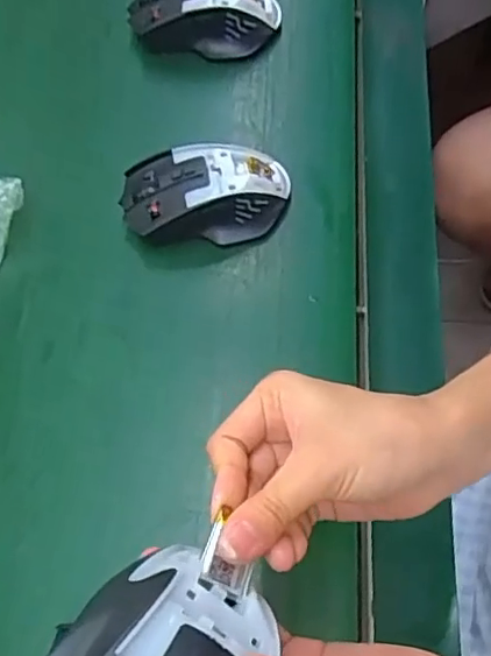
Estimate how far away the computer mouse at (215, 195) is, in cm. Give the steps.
Opposite edges: (122, 191), (290, 199)
True span ≈ 11.7 cm
Span in the image = √((290 − 122)² + (199 − 191)²) = 168 px
Focal length ≈ 660 px
Distance from the camera = focal length × true span ÷ span in the image = 660 × 11.7 ÷ 168 = 46.0 cm
